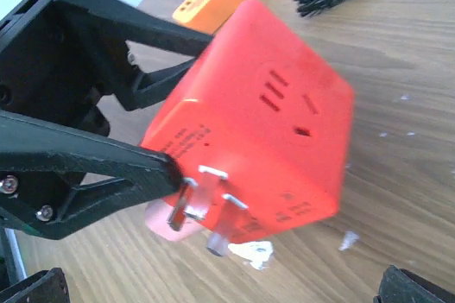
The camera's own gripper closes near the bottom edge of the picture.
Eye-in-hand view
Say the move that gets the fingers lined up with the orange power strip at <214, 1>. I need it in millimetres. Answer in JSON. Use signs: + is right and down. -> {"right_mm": -9, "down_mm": -78}
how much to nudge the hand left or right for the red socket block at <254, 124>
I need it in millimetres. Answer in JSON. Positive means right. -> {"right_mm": 8}
